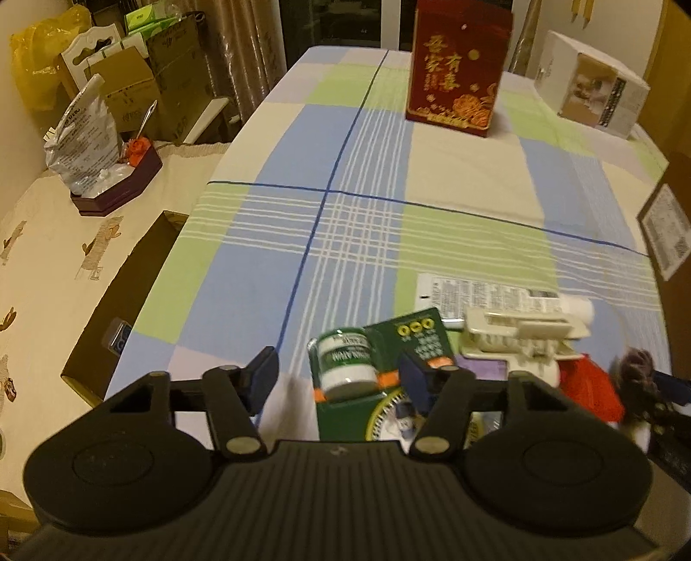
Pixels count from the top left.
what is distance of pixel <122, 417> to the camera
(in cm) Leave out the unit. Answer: 5.9
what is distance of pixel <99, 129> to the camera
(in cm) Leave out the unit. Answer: 70.0
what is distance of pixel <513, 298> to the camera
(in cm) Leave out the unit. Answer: 20.9
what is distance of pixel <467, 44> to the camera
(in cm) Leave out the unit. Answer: 26.4
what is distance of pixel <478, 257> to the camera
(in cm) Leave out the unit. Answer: 25.6
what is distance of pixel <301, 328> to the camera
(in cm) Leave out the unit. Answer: 22.4
